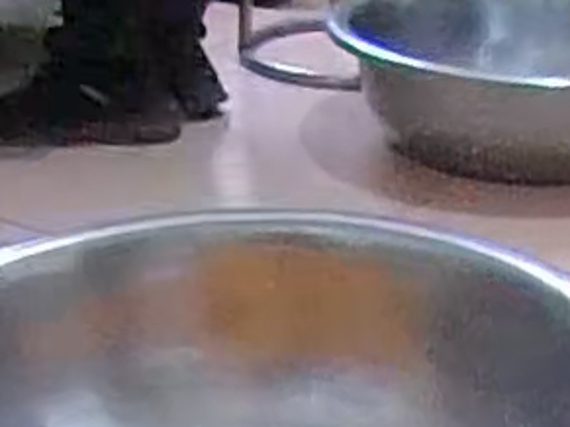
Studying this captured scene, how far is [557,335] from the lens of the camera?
0.811 metres

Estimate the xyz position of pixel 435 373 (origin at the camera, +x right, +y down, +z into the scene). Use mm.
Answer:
(114, 122, 890)

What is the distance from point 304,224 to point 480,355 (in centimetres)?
17.2

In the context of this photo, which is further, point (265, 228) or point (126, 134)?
point (126, 134)

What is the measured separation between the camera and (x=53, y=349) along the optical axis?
0.904 metres

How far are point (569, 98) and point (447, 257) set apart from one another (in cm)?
47.8

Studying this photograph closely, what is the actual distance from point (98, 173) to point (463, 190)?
0.478 metres

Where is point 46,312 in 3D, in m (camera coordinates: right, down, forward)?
(-0.169, 0.072, 0.906)

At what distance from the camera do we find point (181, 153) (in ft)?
5.197

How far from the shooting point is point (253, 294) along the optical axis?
926mm

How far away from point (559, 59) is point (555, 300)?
0.885 meters

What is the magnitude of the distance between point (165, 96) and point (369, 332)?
726 millimetres

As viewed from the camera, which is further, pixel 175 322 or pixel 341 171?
pixel 341 171

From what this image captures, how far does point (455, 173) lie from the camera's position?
4.692 feet

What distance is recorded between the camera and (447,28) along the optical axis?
1651mm

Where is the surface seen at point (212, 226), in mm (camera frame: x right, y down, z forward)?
(-53, 10, 931)

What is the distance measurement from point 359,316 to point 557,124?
513 mm

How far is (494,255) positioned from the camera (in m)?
0.856

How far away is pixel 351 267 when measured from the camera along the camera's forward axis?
0.918 m

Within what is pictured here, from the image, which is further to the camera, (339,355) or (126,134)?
(126,134)

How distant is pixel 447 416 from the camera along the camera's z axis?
0.881 meters
